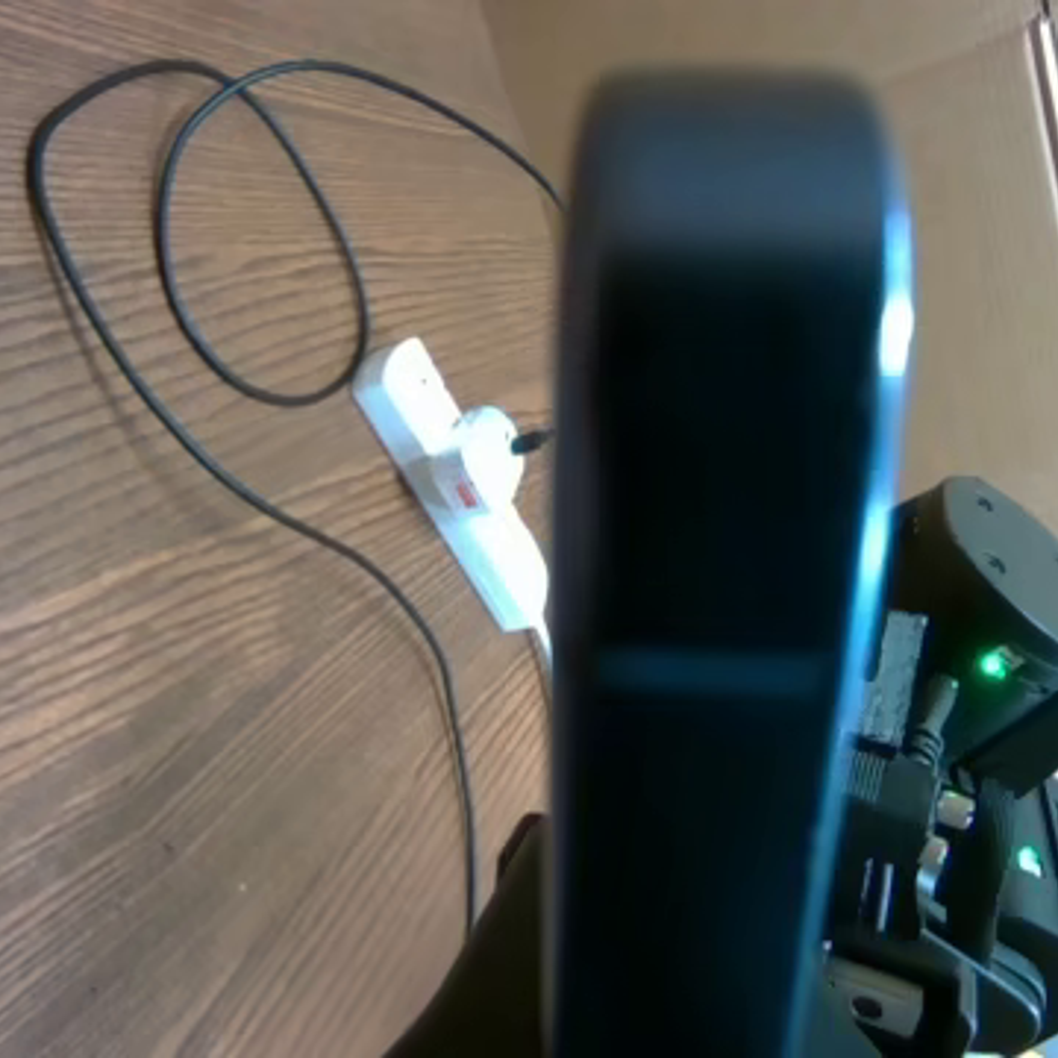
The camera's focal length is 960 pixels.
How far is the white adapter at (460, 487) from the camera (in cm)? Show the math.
Actual size ≈ 6.3 cm
Edges: (427, 509), (513, 453)
Apparent size = √((513 − 427)² + (509 − 453)²) = 103 px
Depth = focal length × actual size ÷ apparent size = 960 × 6.3 ÷ 103 = 58.7 cm
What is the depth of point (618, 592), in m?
0.05
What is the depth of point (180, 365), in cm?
42.5
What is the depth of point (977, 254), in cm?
79.4
